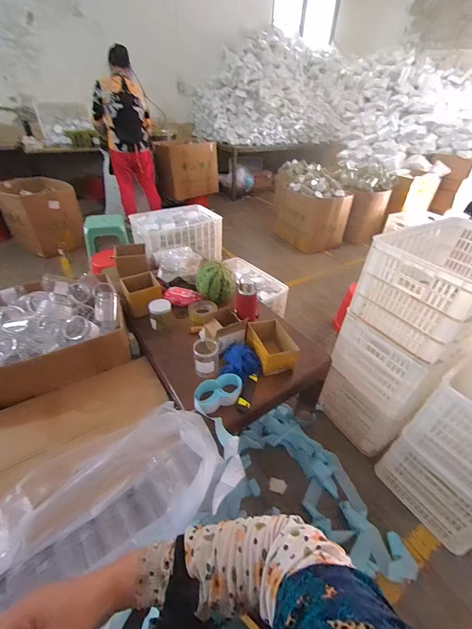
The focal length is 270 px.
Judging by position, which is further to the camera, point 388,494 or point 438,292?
point 388,494

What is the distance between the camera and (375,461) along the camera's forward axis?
1148 mm

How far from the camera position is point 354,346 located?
1.097 meters

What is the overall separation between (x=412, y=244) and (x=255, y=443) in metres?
1.062

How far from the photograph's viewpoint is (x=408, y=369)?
921 mm

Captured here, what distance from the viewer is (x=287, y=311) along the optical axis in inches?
77.67

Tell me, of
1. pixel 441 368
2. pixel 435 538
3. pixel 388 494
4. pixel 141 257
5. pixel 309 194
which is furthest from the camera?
pixel 309 194

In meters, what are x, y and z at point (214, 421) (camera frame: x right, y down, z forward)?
(-0.064, 0.314, 0.802)

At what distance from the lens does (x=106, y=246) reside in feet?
6.671

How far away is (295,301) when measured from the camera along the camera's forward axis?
2.029 m

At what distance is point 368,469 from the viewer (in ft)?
3.806

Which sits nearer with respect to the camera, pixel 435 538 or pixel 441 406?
pixel 441 406

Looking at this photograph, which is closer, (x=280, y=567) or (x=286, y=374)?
(x=280, y=567)

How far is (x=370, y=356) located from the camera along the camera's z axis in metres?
1.048

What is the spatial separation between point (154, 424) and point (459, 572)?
135.2 cm

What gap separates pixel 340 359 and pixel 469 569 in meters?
0.921

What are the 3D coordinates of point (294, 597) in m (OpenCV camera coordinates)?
(0.050, 0.243, 0.236)

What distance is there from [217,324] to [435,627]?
112.2 cm

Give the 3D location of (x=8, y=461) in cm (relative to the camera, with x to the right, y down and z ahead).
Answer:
(-66.6, 43.0, 80.2)

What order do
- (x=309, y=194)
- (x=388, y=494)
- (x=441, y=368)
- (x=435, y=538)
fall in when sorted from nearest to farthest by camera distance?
(x=441, y=368) < (x=435, y=538) < (x=388, y=494) < (x=309, y=194)

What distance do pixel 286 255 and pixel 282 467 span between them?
194.8cm

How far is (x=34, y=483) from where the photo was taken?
72.4cm

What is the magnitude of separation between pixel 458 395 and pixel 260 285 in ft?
3.873
